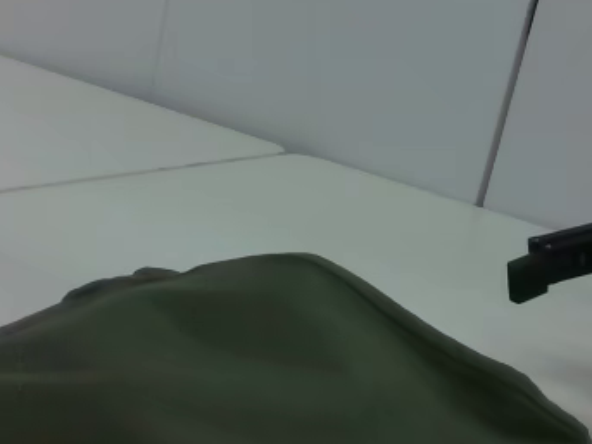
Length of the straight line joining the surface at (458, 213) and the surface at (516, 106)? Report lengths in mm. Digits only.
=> 108
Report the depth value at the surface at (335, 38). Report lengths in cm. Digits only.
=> 100.3
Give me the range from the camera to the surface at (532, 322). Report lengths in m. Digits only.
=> 0.661
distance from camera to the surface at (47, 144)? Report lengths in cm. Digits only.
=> 83.2
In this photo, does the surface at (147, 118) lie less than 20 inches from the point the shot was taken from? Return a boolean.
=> false
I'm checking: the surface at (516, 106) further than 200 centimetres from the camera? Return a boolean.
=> false
